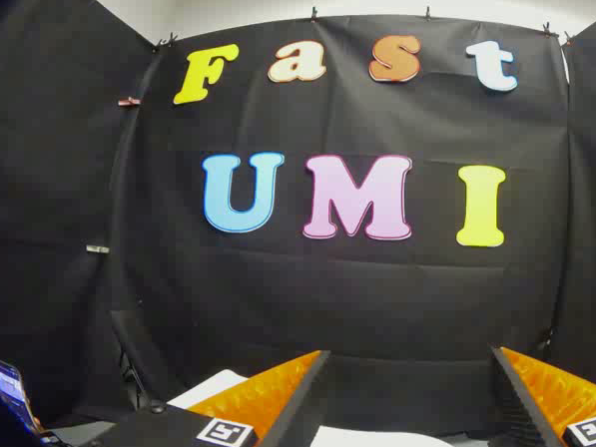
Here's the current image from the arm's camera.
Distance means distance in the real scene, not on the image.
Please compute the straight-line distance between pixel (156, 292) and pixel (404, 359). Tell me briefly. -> Best guess: 1.102 meters.
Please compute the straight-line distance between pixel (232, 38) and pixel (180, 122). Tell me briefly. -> Best guess: 0.544 meters.
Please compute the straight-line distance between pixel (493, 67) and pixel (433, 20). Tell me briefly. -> Best guess: 0.394 meters.
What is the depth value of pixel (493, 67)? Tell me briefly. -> It's 0.973 meters away.
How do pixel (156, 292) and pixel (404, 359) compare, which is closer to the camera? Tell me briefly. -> Pixel (404, 359), it seems.
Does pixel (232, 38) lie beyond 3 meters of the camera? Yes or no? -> no
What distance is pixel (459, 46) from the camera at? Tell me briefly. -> Maybe 1.026 meters.
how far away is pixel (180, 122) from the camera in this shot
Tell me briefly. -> I'd estimate 1.364 meters.
